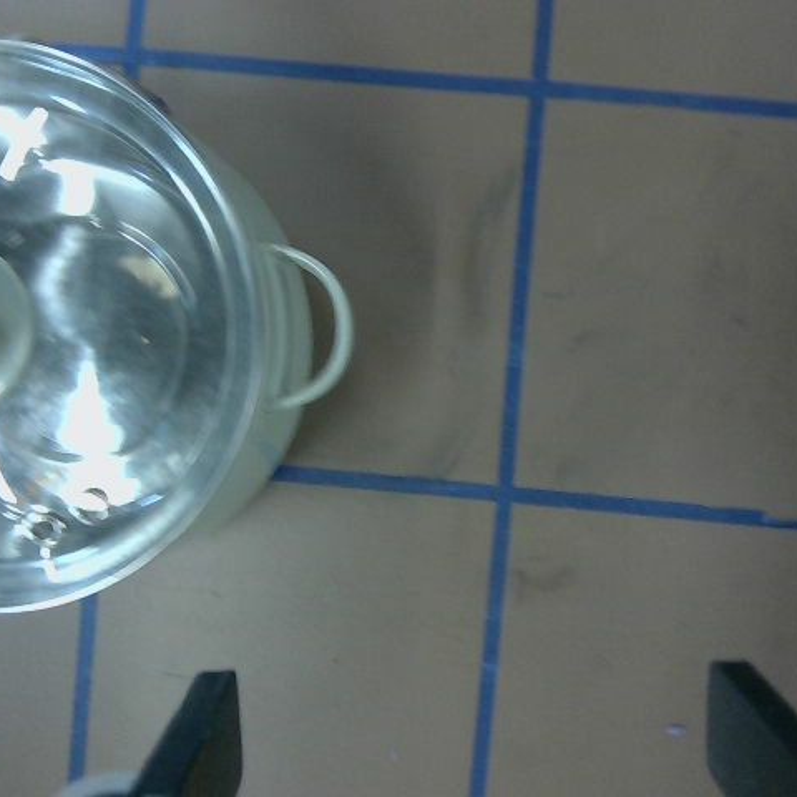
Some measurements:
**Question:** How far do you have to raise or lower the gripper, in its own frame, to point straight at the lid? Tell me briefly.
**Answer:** A correction of 73 mm up.

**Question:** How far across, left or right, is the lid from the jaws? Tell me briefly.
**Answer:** Around 167 mm left.

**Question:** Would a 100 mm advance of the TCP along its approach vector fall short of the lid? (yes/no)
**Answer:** yes

